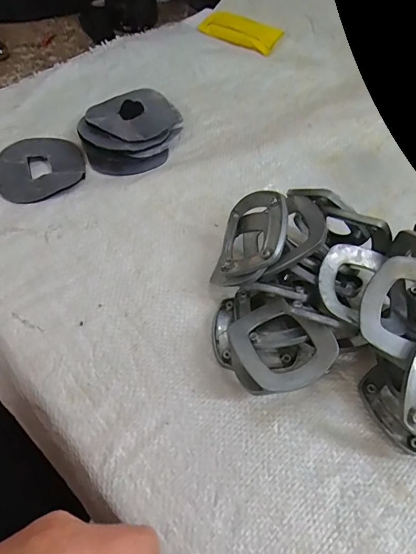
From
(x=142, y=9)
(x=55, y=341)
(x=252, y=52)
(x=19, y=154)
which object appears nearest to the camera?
(x=55, y=341)

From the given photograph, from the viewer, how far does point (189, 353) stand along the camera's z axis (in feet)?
0.893

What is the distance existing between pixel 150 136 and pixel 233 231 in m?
0.141

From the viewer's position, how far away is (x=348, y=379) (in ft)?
0.864

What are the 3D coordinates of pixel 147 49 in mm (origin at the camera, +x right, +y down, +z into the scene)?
(-74, -281, 483)

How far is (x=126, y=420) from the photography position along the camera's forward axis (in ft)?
0.810

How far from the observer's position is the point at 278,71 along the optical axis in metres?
0.460

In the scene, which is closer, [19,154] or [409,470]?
[409,470]

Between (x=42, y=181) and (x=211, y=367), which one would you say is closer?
(x=211, y=367)

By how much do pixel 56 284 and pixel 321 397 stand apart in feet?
0.683

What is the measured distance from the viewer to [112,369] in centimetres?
26.5

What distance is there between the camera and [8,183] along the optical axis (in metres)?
0.348

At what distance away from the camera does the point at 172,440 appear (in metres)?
0.242

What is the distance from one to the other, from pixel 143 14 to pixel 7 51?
0.609 feet

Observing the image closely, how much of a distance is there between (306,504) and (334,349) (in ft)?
0.296

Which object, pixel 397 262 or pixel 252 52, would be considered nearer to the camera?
pixel 397 262

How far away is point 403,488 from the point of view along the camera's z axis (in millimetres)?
229

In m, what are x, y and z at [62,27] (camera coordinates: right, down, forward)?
(-0.197, -0.336, 0.529)

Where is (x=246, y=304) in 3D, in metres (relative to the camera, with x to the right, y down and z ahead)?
(0.028, 0.020, 0.283)

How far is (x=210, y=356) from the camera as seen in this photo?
271 mm

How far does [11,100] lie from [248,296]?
34.3 centimetres

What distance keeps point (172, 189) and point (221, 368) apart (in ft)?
0.559

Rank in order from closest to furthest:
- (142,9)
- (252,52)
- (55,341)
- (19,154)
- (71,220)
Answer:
(55,341) < (71,220) < (19,154) < (252,52) < (142,9)
